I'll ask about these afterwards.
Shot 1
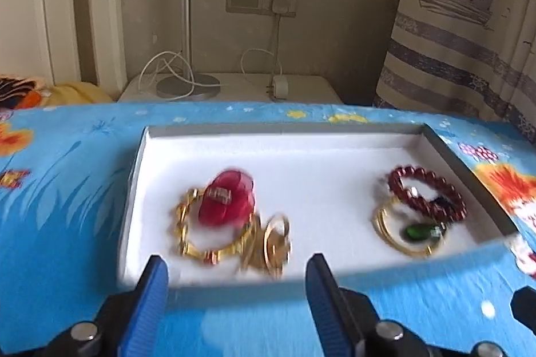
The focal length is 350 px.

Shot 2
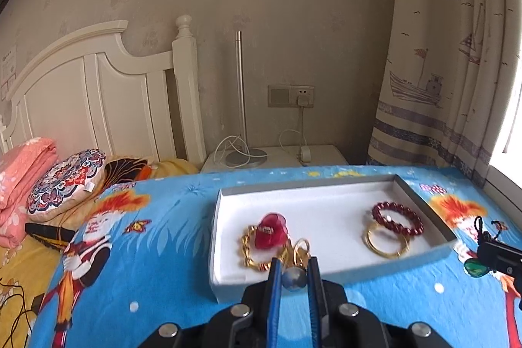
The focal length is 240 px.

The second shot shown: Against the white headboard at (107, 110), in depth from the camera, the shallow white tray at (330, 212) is closer.
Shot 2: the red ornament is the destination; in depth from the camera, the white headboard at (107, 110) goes closer
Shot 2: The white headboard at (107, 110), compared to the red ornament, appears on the left side in the image.
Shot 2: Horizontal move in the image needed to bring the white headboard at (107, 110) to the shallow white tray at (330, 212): right.
